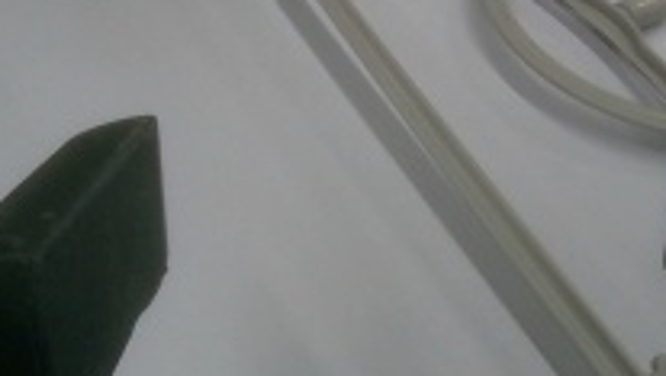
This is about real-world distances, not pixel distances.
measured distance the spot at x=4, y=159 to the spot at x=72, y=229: 17.5 cm
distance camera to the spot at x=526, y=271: 20.8 cm
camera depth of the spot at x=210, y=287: 20.5 cm
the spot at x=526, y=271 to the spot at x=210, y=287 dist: 9.2 cm
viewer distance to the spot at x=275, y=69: 25.4 cm
